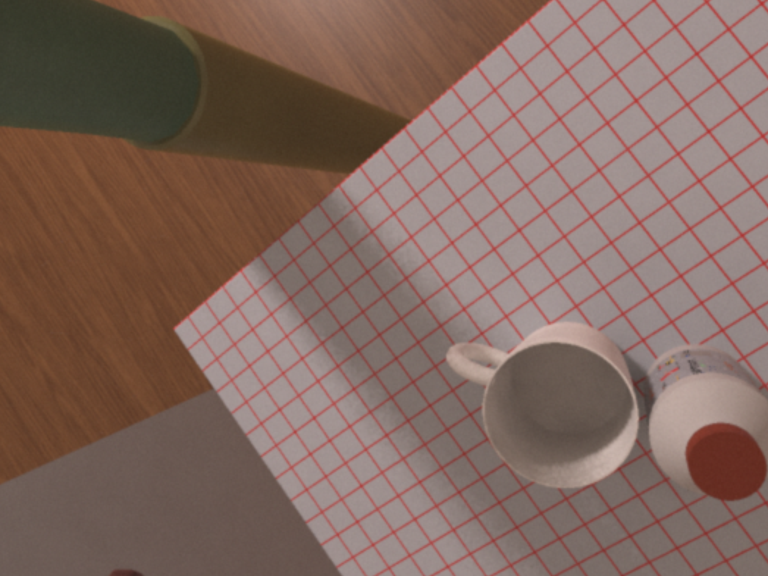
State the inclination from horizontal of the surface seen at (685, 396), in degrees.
58 degrees
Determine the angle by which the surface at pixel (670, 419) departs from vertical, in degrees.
33 degrees
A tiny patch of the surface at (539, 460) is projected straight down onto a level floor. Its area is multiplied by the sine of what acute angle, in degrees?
2 degrees
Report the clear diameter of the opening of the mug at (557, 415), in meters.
0.08m
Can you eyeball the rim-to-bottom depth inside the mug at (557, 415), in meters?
0.08m
